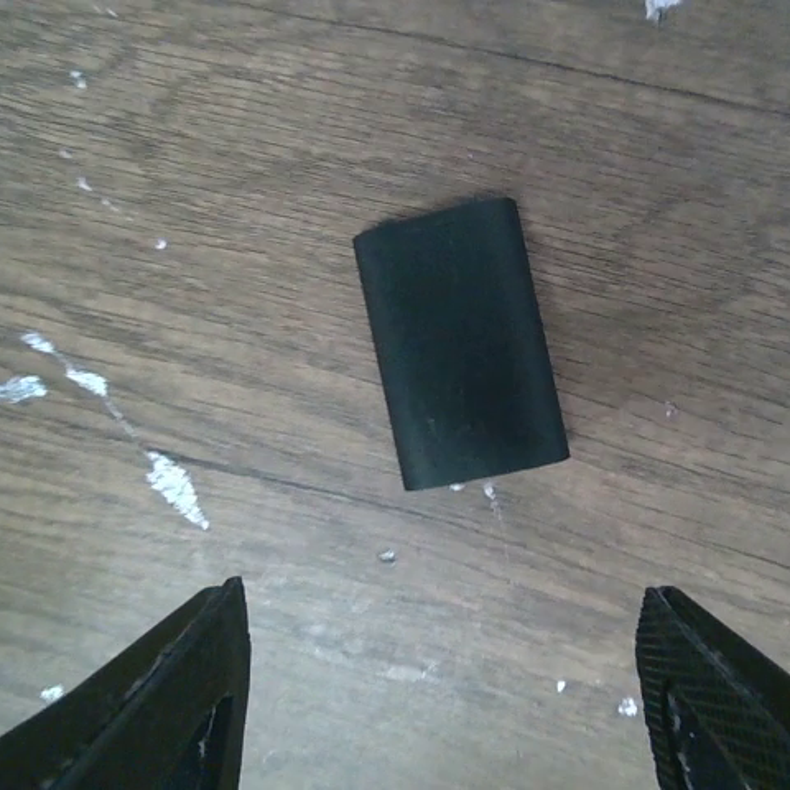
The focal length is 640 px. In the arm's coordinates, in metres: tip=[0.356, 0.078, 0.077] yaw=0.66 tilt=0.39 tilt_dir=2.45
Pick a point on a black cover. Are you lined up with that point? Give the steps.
Black cover: pixel (455, 320)
Going straight down, the gripper lands at: (491, 519)
Gap right in the picture ≈ -0.008 m
Gap up in the picture ≈ 0.048 m
Picture right, in the arm's axes = (cos(yaw), sin(yaw)) = (cos(0.66), sin(0.66)) = (0.790, 0.613)
Picture up, in the arm's axes = (-sin(yaw), cos(yaw)) = (-0.613, 0.790)
Move = gap right × picture right + gap up × picture up = -0.008 × (0.790, 0.613) + 0.048 × (-0.613, 0.790) = (-0.036, 0.033) m
Goal = tip + move = (0.356, 0.078) + (-0.036, 0.033) = (0.320, 0.111) m
Length of the move = √((-0.036)² + 0.033²) = 0.049 m
Lined up (within 0.02 m)? 0.049 ≥ 0.02, so no
